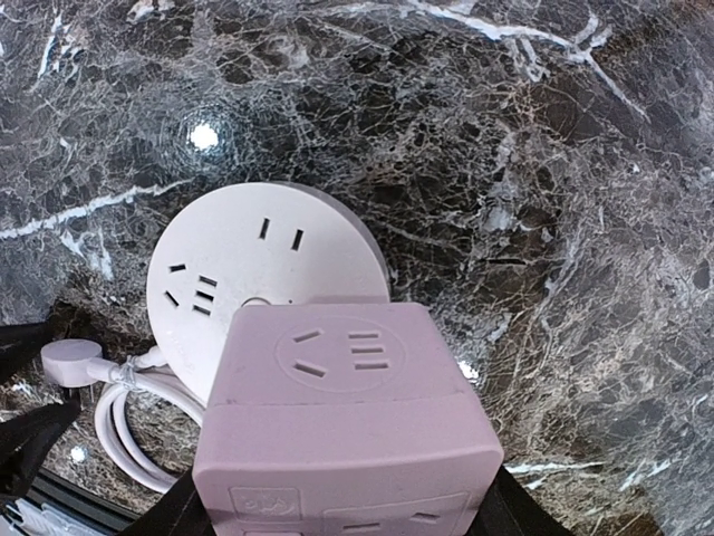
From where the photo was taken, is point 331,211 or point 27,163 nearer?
point 331,211

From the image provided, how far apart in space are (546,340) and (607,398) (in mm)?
60

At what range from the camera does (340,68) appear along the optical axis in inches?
5.74

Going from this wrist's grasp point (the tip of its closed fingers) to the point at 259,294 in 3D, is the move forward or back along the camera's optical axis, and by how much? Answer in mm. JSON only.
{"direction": "forward", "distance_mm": 46}

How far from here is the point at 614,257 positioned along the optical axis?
0.498ft

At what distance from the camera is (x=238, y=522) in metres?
0.064

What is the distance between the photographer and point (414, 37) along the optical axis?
0.459 feet

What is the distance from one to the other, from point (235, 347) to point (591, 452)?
0.211 metres

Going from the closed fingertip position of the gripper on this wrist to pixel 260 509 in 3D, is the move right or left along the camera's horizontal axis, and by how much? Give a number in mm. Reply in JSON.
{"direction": "left", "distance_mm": 17}

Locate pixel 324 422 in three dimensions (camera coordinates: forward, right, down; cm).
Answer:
(6.9, -0.4, 2.9)

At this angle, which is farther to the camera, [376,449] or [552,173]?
[552,173]

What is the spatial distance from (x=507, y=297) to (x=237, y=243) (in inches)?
4.59

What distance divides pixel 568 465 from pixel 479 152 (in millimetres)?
182

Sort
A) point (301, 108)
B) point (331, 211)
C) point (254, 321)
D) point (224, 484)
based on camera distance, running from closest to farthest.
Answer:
point (224, 484) < point (254, 321) < point (331, 211) < point (301, 108)

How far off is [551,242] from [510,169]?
0.038m

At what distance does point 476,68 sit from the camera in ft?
0.461

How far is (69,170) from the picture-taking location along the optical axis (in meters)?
0.166

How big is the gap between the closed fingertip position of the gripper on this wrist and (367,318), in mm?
40

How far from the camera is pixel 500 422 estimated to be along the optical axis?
175 mm

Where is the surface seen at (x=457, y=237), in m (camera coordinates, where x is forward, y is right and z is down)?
(0.157, 0.047, -0.013)

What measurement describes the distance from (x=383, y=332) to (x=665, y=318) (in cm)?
17.2

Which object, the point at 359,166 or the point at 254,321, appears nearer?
the point at 254,321

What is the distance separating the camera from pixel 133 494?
21.3cm

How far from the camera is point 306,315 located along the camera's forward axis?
0.345ft

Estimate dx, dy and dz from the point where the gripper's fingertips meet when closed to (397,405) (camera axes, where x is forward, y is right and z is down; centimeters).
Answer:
(-2.0, 1.0, -2.4)

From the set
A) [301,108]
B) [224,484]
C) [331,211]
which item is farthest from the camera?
[301,108]

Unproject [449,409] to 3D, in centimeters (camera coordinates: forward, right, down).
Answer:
(7.3, 2.1, 2.9)
